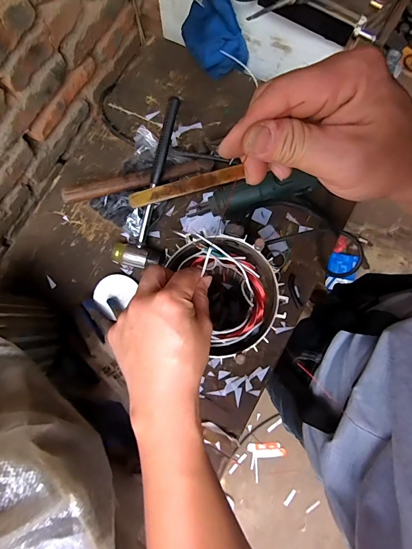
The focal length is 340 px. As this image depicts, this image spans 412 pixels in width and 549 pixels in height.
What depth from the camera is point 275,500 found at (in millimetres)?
1260

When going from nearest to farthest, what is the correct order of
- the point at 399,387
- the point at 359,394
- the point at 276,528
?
the point at 399,387
the point at 359,394
the point at 276,528

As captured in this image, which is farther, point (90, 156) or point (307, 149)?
point (90, 156)

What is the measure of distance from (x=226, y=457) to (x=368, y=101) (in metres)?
0.498

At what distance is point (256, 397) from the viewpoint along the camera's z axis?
1.703 feet

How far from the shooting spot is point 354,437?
0.318 m

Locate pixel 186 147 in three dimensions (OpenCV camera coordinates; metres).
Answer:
(-0.034, -0.220, 0.575)

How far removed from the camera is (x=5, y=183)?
68.1 cm

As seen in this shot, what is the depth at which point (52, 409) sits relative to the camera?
0.371m

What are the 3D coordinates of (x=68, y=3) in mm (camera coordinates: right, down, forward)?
(-247, -487, 587)

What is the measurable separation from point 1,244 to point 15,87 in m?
0.349

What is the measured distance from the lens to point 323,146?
0.175 metres

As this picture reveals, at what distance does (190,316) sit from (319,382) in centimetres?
22.6

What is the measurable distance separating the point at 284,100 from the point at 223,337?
0.863ft

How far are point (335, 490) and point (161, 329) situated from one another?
0.224 meters

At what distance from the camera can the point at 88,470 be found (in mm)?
315

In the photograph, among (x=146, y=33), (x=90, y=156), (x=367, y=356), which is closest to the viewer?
(x=367, y=356)

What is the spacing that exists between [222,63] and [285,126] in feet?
1.575

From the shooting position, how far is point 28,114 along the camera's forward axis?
64.1 cm

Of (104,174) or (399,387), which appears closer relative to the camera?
(399,387)

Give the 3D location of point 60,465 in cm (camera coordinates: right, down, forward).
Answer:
(-12.0, 15.7, 28.8)

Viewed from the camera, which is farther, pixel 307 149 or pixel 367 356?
pixel 367 356

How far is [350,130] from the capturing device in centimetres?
17.3
